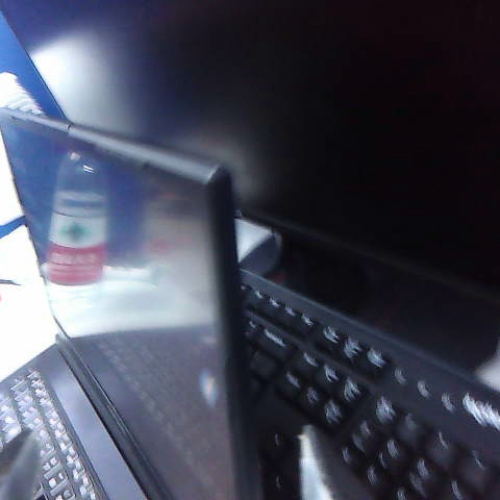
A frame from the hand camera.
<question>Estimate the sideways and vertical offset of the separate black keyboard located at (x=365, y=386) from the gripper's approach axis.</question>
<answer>right: 0.100 meters, down: 0.148 meters</answer>
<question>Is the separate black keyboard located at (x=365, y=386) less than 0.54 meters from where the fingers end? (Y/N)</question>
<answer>Y</answer>
